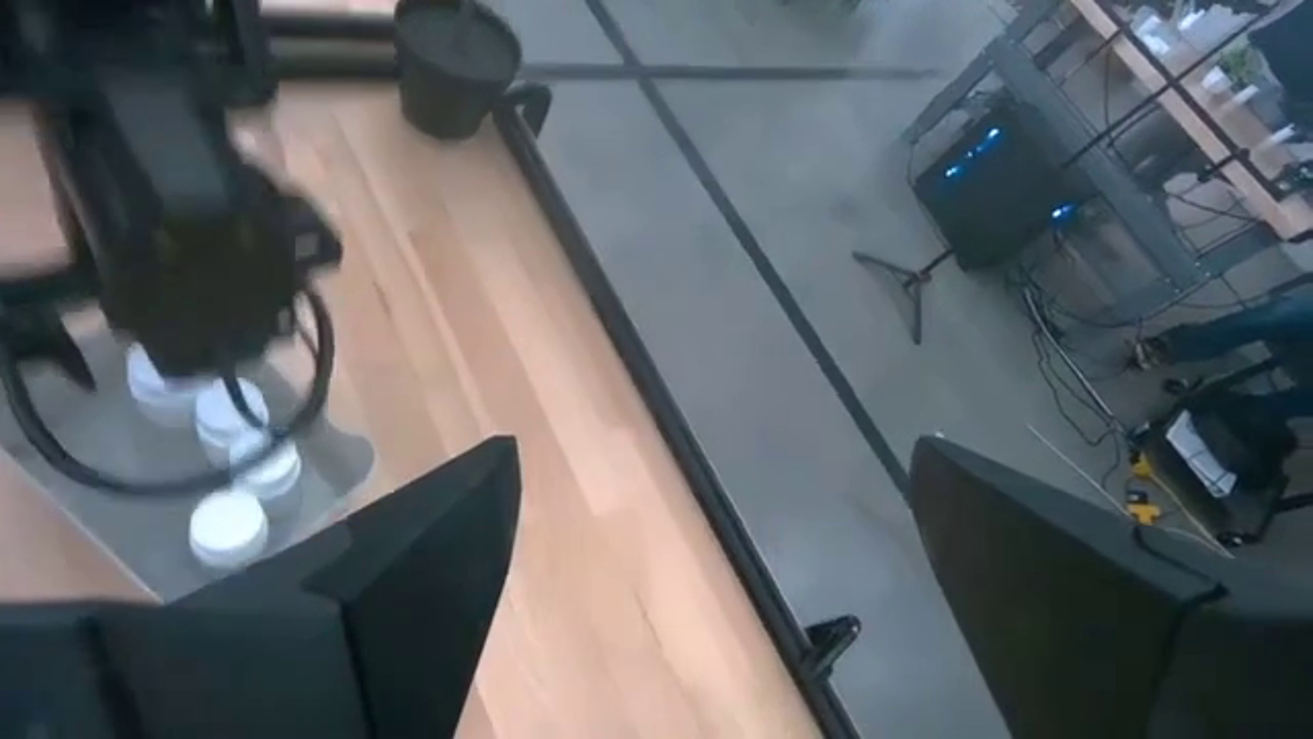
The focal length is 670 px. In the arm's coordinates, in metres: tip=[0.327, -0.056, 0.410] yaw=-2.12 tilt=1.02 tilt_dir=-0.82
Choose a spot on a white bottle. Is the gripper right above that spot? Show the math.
White bottle: pixel (220, 423)
Spot straight below the gripper: (405, 732)
Offset right in the image ≈ -0.152 m
Offset up in the image ≈ 0.152 m
Image right, in the arm's axes = (cos(yaw), sin(yaw)) = (cos(-2.12), sin(-2.12)) = (-0.522, -0.853)
Image up, in the arm's axes = (-sin(yaw), cos(yaw)) = (0.853, -0.522)
Move = offset right · image right + offset up · image up = -0.152 · (-0.522, -0.853) + 0.152 · (0.853, -0.522) = (0.209, 0.050) m
New position = tip + move = (0.327, -0.056) + (0.209, 0.050) = (0.536, -0.006) m
Distance to move = √(0.209² + 0.050²) = 0.215 m
Lined up (within 0.02 m)? 0.215 ≥ 0.02, so no
